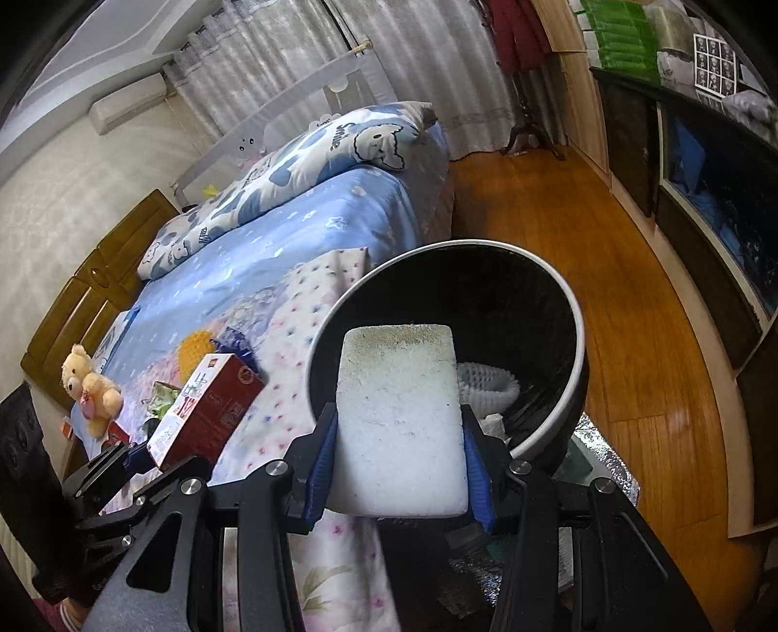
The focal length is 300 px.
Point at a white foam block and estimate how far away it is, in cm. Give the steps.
Position in the image: (401, 413)
Endpoints: (338, 421), (461, 421)
Size in the image = 461 - 338 = 123 px
Real size ≈ 4.4 cm
Depth = focal length * real size / size in the image = 300 * 4.4 / 123 = 10.7 cm
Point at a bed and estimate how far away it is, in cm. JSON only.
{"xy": [311, 214], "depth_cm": 65.3}
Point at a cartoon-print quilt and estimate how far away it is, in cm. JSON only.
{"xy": [301, 155], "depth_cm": 82.4}
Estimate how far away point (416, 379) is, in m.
0.110
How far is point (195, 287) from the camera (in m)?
0.829
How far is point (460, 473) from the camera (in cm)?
8.9
